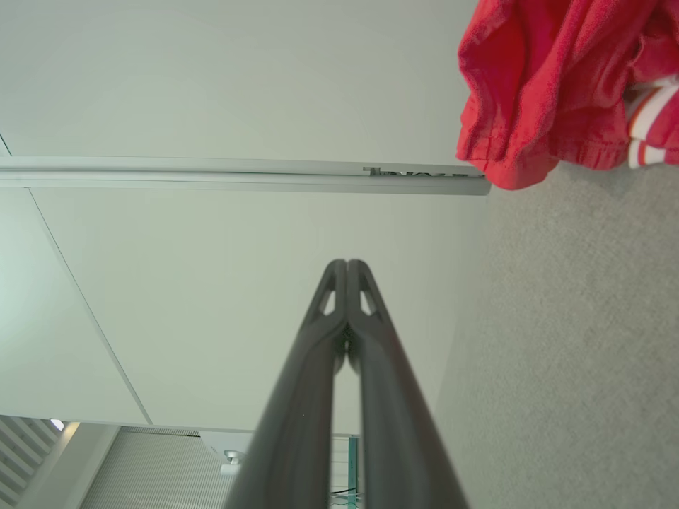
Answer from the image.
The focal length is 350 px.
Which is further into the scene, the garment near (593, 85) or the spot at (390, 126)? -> The spot at (390, 126) is further away.
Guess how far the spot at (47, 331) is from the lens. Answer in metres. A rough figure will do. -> Around 1.06 metres.
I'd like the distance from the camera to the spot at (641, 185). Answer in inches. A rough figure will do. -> I'd estimate 6 inches.
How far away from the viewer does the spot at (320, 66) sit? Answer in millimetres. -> Looks like 612 millimetres.
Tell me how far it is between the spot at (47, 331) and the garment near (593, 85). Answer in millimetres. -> My estimate is 1389 millimetres.
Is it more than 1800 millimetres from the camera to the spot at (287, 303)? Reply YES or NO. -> NO
